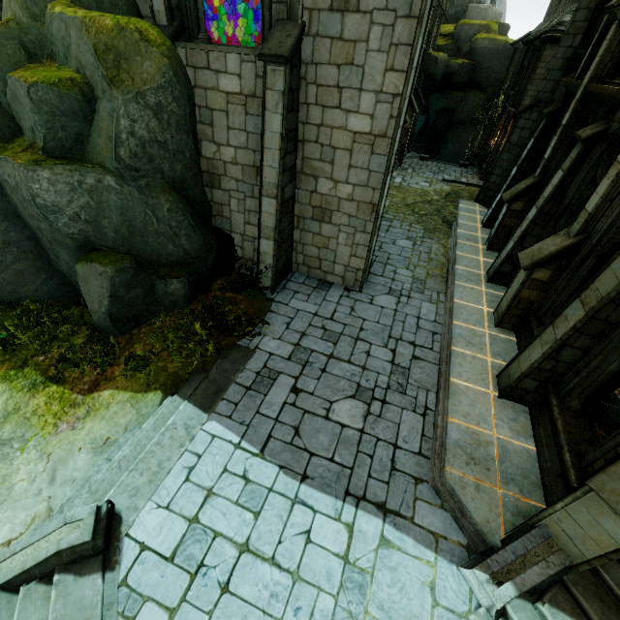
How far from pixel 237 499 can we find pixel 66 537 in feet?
8.05

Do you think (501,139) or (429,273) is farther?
(501,139)

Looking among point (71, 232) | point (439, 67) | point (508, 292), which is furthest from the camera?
point (439, 67)

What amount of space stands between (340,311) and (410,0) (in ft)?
23.1

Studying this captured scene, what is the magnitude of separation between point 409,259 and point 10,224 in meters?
12.2

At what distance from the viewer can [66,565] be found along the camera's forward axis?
4484mm

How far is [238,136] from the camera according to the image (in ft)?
27.0

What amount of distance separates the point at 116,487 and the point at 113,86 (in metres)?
7.55

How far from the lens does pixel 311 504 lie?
5.43m

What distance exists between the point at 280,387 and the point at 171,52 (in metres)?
7.59

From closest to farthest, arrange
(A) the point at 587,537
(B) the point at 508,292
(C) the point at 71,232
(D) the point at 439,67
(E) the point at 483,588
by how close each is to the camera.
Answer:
(A) the point at 587,537
(E) the point at 483,588
(C) the point at 71,232
(B) the point at 508,292
(D) the point at 439,67

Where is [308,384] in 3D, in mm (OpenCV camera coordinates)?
(-34, 1757, 7348)

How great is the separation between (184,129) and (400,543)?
9.32 meters

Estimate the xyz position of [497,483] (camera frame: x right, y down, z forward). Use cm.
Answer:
(341, 316, 563)

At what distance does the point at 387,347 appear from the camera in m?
8.46

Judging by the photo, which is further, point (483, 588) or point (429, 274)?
point (429, 274)

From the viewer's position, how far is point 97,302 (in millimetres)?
7289

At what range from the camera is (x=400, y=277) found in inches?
439

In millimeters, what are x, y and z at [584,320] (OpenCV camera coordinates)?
(4745, 176, 5355)

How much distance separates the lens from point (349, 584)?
4.65m

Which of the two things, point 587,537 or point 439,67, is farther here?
point 439,67

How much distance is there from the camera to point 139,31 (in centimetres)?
623

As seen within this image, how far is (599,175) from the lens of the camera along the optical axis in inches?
297
